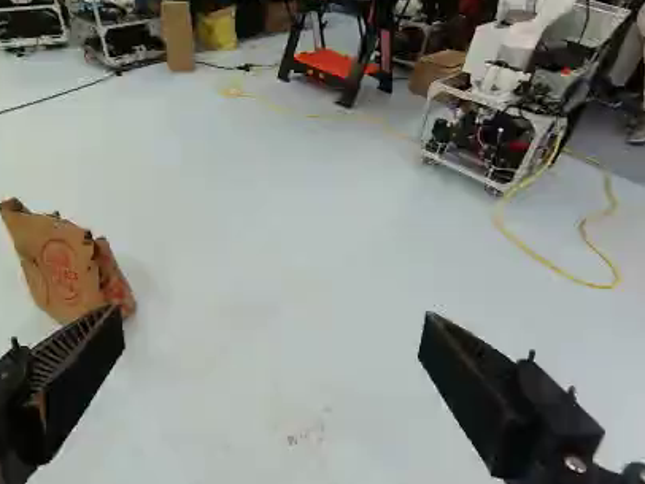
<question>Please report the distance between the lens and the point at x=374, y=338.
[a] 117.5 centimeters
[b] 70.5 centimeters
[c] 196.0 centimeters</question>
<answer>a</answer>
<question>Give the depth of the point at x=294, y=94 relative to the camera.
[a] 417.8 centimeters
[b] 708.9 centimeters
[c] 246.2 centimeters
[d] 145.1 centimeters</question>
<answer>c</answer>
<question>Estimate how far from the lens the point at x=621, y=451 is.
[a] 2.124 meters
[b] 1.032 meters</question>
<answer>b</answer>
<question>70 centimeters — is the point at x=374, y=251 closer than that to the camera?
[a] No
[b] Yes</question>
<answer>a</answer>
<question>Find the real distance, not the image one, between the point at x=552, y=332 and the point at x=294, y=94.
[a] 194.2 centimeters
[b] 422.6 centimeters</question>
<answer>a</answer>
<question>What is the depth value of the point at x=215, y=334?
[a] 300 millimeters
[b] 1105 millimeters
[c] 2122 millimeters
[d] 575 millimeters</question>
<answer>b</answer>
